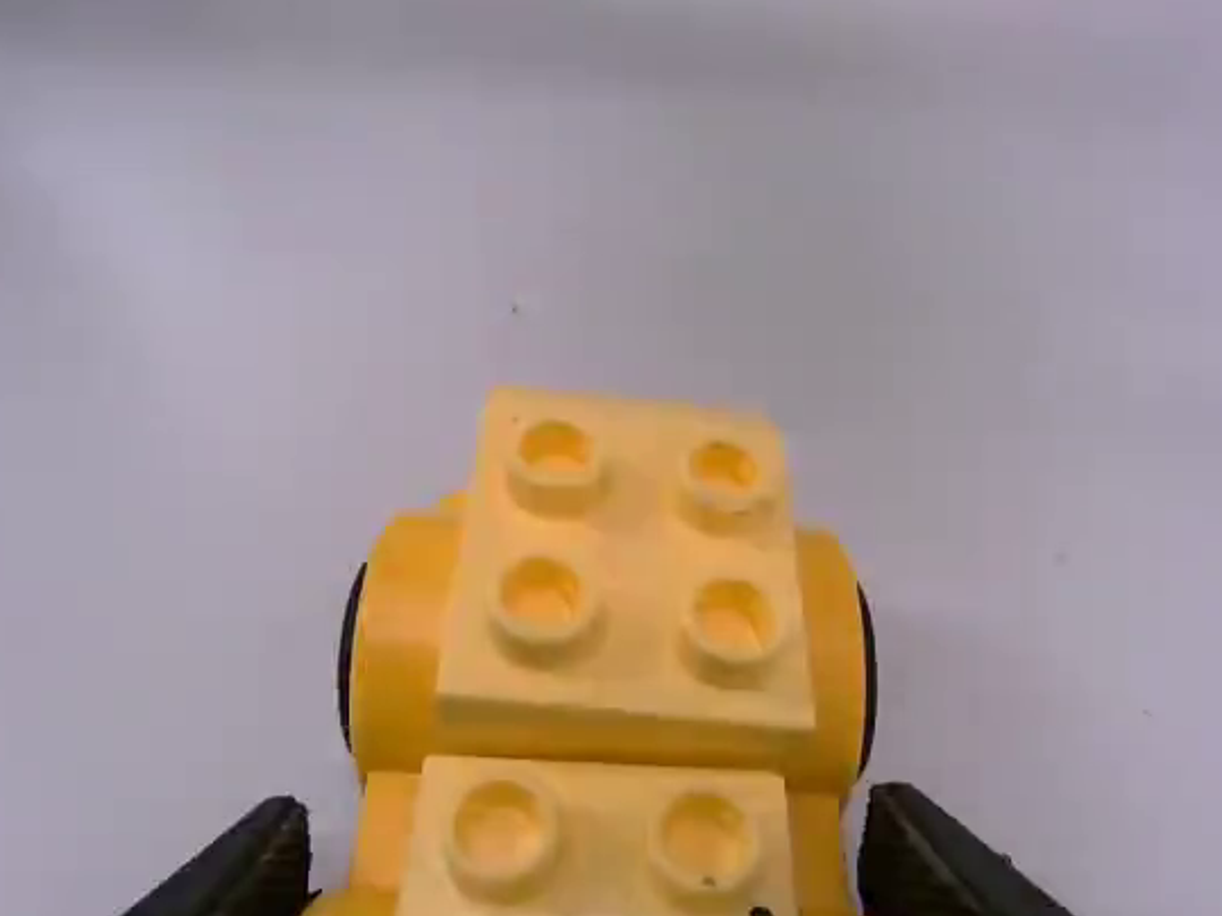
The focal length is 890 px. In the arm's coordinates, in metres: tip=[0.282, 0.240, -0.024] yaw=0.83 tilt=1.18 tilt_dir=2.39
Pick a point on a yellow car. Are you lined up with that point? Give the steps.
Yellow car: pixel (597, 826)
Where the gripper would land if lowered straight down: (594, 844)
Offset right in the image ≈ 0.000 m
Offset up in the image ≈ -0.007 m (measured parallel to the ground, though from here the point appears above the landing spot)
Image right, in the arm's axes = (cos(yaw), sin(yaw)) = (cos(0.83), sin(0.83)) = (0.675, 0.738)
Image up, in the arm's axes = (-sin(yaw), cos(yaw)) = (-0.738, 0.675)
Move = offset right × image right + offset up × image up = 0.000 × (0.675, 0.738) + (-0.007) × (-0.738, 0.675) = (0.005, -0.005) m
Target = tip + move = (0.282, 0.240) + (0.005, -0.005) = (0.287, 0.235) m
Length of the move = √(0.005² + (-0.005)²) = 0.007 m
Lined up (within 0.02 m)? 0.007 < 0.02, so yes
